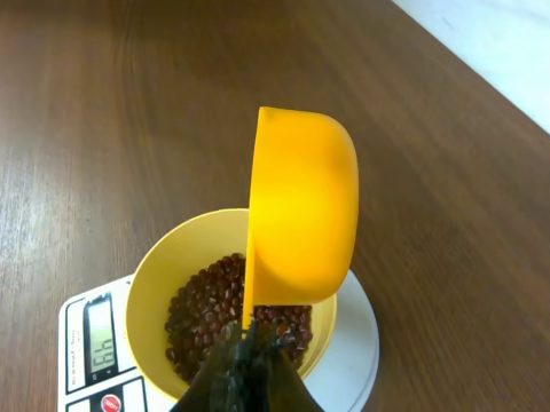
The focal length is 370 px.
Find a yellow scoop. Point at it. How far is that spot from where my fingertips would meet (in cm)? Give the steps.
Where the fingertips would meet: pixel (251, 342), depth ≈ 9.5 cm
Yellow scoop: pixel (303, 223), depth ≈ 9.4 cm
Forward = object depth - fingertip depth = 9.4 - 9.5 = -0.1 cm
Right of the fingertips ≈ 1.3 cm
Down from the fingertips ≈ -3.0 cm
Distance = √(forward² + right² + down²) = √((-0.1)² + 1.3² + (-3.0)²) = 3.3 cm
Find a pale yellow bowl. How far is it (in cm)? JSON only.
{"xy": [207, 238], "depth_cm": 25.3}
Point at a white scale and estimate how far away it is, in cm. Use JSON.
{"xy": [103, 385], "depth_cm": 24.8}
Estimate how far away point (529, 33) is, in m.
0.365
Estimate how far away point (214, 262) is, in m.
0.268
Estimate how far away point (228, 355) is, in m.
0.074
